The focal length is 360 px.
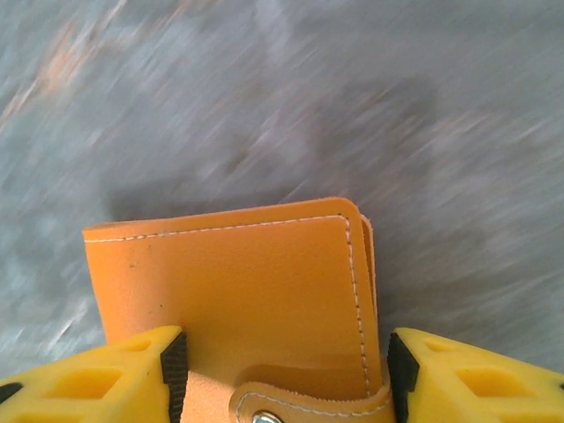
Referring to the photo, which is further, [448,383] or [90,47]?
[90,47]

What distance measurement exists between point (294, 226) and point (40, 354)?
0.363 feet

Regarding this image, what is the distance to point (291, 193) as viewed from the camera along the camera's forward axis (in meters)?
0.094

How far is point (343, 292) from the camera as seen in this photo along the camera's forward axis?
0.248ft

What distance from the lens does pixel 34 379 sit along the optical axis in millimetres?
65

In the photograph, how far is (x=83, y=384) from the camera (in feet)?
0.233

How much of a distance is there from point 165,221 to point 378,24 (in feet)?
0.222

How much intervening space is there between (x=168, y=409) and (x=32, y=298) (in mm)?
74

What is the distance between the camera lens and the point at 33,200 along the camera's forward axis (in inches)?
4.43

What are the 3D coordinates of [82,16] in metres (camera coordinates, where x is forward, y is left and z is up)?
(0.096, 0.053, 0.052)

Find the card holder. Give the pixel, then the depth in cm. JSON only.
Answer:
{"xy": [238, 285], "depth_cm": 8.5}

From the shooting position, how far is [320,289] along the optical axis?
0.077m

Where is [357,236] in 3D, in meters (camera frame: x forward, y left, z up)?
(0.072, -0.015, -0.005)

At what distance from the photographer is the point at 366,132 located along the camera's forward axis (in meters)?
0.086

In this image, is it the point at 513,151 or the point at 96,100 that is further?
the point at 96,100

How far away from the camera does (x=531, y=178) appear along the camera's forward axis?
80 mm

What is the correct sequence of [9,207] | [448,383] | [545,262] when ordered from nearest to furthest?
[448,383] < [545,262] < [9,207]

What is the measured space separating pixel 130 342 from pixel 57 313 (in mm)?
57
